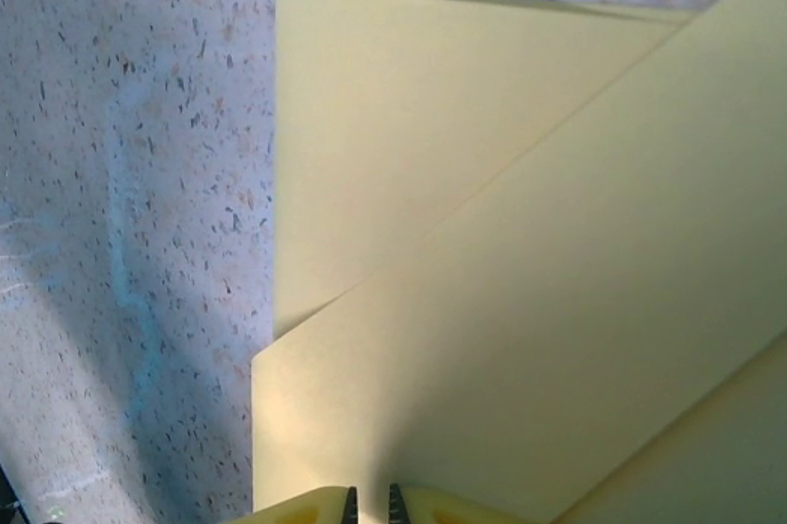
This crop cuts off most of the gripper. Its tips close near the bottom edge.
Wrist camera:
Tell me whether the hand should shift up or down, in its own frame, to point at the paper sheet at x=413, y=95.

Up

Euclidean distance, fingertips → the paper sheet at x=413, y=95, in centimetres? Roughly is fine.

Approx. 6 cm

